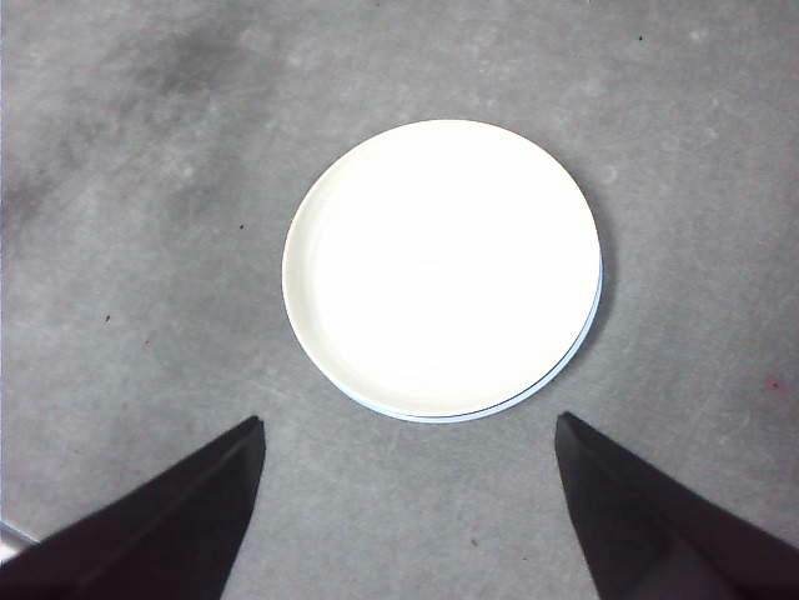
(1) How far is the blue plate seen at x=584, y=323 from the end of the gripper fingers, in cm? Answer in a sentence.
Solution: Distance from the claw tips to the blue plate seen at x=584, y=323 is estimated at 23.6 centimetres.
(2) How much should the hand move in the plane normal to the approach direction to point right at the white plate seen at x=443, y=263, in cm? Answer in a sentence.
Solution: Aligning the claw with the white plate seen at x=443, y=263 in gripper coordinates takes 2.4 centimetres to the right and 4.7 centimetres down.
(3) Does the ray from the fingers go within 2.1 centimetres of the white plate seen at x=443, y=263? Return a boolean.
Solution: false
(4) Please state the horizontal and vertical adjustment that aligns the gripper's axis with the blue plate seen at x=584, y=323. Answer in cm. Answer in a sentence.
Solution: The alignment correction needed for the blue plate seen at x=584, y=323 in the end effector's frame is 10.4 centimetres to the right and 6.3 centimetres down.
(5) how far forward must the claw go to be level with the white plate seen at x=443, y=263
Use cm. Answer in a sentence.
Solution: The forward distance from the fingertips along the gripper's axis to the white plate seen at x=443, y=263 is 26.9 centimetres.
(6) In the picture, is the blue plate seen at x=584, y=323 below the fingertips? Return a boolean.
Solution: False.
